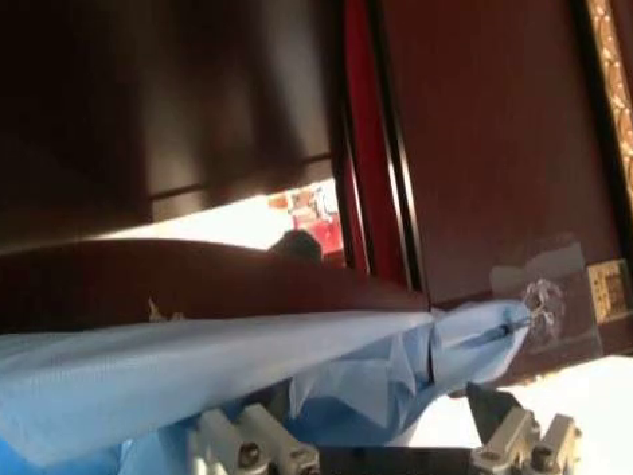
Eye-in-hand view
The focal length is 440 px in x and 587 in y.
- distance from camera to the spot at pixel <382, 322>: 0.213 m
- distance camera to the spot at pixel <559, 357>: 0.248 m
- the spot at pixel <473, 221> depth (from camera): 0.264 m
